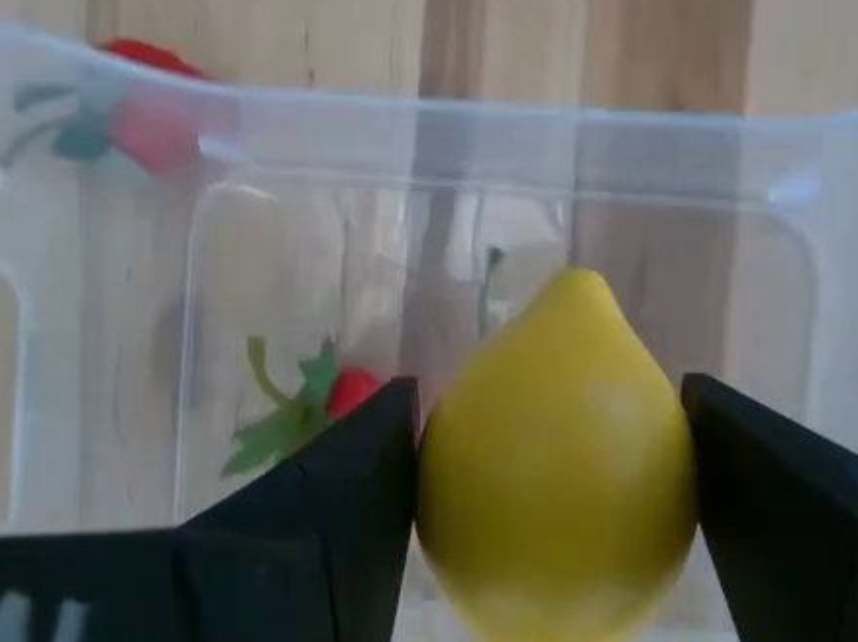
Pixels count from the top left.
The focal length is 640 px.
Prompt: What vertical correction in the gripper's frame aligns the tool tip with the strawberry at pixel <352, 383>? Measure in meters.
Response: down: 0.028

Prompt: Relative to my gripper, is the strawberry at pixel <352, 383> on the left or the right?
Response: left

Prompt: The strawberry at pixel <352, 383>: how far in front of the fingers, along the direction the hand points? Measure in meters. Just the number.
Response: 0.060

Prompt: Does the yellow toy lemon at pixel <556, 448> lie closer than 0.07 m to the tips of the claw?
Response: Yes.

